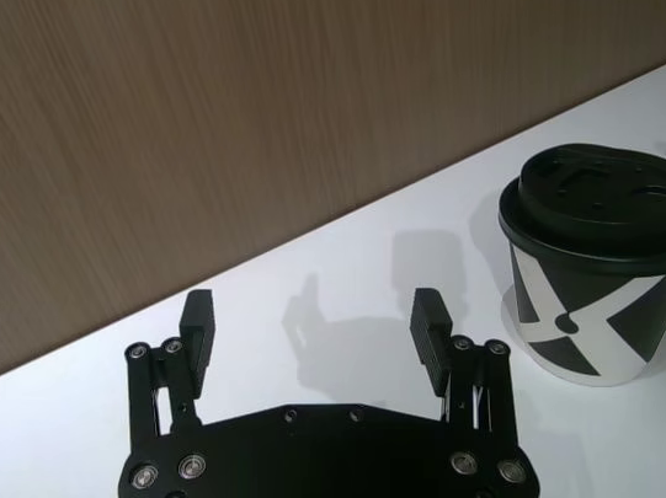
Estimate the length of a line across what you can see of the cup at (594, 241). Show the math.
True size ≈ 12.4 cm
Opposite edges: (594, 145), (594, 384)
Size in pixels = 384 − 145 = 239 px
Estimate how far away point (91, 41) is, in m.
0.306
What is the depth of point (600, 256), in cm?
19.9
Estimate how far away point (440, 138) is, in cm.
47.3
